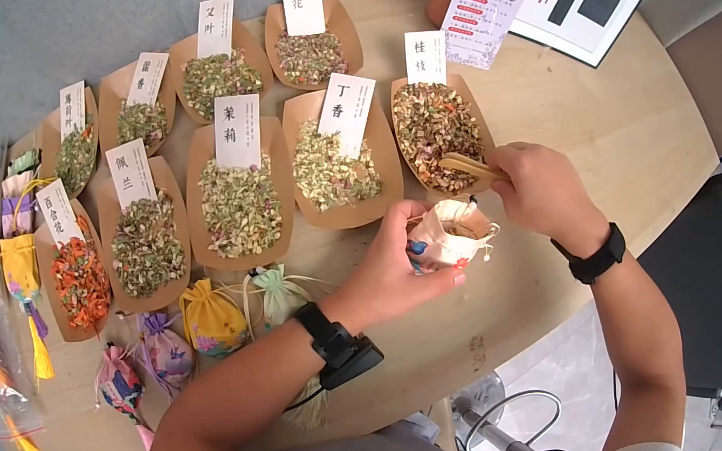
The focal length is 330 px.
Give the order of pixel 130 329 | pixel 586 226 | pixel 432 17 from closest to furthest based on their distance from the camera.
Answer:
pixel 586 226, pixel 130 329, pixel 432 17

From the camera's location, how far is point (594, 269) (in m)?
0.253

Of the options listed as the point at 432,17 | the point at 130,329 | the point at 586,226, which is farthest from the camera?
the point at 432,17

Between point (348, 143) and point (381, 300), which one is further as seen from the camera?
point (348, 143)

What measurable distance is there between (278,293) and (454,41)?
1.351 feet

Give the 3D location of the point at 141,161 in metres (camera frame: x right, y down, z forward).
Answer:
(-0.263, -0.075, 0.328)

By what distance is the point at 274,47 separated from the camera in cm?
39.4

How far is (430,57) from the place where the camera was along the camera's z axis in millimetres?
384

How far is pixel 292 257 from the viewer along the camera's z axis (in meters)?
0.362

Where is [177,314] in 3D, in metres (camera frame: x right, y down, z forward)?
(-0.211, 0.101, 0.329)

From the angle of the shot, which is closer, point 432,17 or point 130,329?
point 130,329

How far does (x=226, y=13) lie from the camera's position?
0.369 meters

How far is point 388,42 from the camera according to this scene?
442 mm

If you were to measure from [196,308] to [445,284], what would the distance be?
257mm

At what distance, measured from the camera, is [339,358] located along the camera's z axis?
309mm

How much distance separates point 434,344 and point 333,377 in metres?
0.128

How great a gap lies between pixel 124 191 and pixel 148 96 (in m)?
0.139

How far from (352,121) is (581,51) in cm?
50.3

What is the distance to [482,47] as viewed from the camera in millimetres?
416

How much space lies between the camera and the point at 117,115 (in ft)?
1.178

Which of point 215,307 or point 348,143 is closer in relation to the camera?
point 215,307

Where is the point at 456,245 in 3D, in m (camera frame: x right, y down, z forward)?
(0.090, 0.019, 0.301)

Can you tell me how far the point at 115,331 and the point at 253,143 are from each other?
29.5 cm
